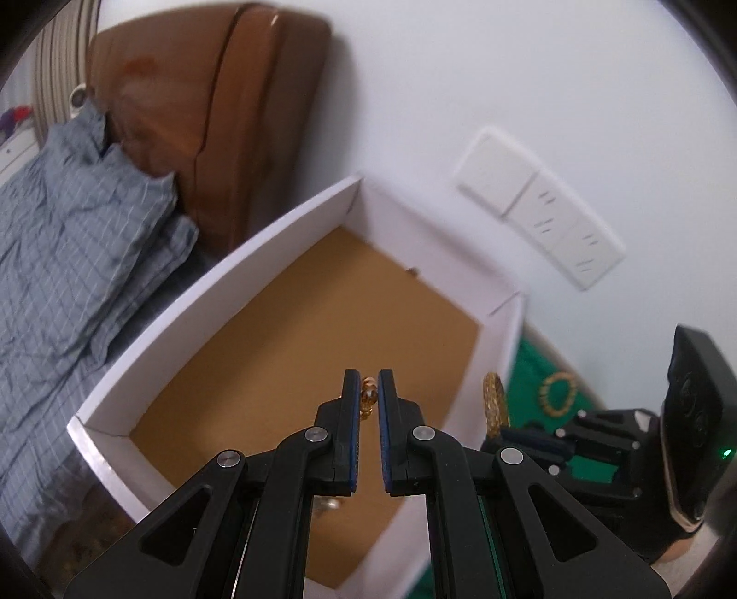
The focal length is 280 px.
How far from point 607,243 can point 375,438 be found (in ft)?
1.30

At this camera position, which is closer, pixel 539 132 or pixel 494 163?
pixel 539 132

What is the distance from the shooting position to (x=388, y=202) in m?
0.40

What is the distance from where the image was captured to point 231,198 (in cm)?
40.7

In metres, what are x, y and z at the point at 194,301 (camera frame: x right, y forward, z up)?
(-0.156, 0.225, 0.003)

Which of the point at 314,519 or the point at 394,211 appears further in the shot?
the point at 394,211

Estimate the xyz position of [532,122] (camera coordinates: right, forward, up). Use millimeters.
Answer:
(206, 255, 227)

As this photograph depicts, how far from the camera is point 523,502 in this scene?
4.7 centimetres

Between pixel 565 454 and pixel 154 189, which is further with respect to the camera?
pixel 154 189

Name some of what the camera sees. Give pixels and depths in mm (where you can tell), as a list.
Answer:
- amber beaded bracelet (368, 398)
- glossy brown headboard (220, 114): 322 mm
- brown floor (265, 338): 327 mm

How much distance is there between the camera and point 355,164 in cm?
43.7

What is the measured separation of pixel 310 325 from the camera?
0.36 metres

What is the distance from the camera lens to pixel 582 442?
0.423 feet

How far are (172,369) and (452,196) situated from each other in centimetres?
42.9

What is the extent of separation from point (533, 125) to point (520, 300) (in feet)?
0.80

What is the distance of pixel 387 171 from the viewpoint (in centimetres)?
41.6

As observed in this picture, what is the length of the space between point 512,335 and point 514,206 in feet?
0.57

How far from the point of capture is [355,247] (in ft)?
1.48
